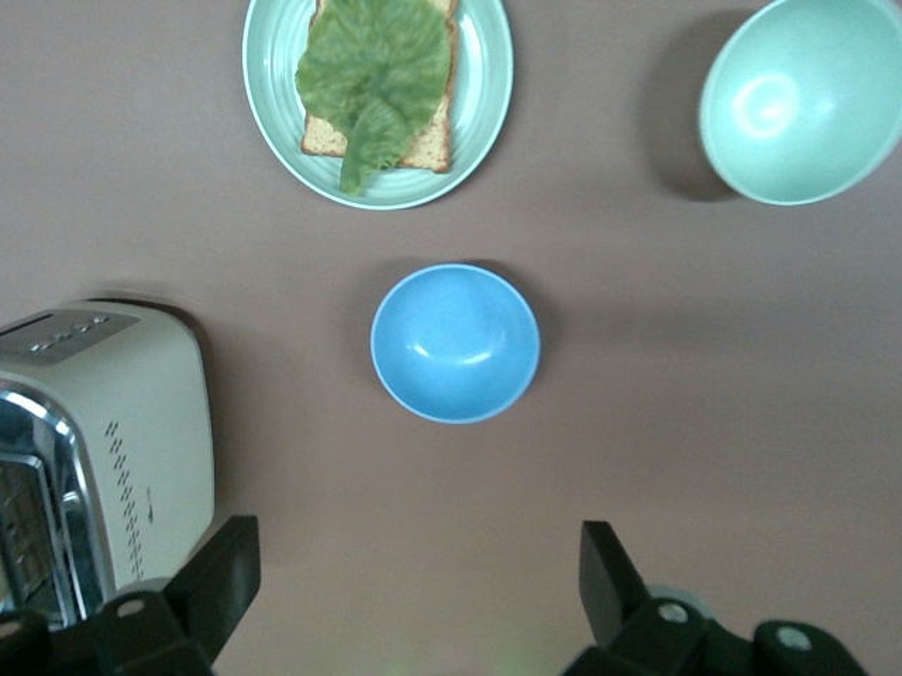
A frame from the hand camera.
Does the width of the blue bowl at 455,331 exceed 82mm?

yep

Need depth of the blue bowl at 455,331 from the camera. Measure in mm. No need to be exact.

About 477mm from the camera.

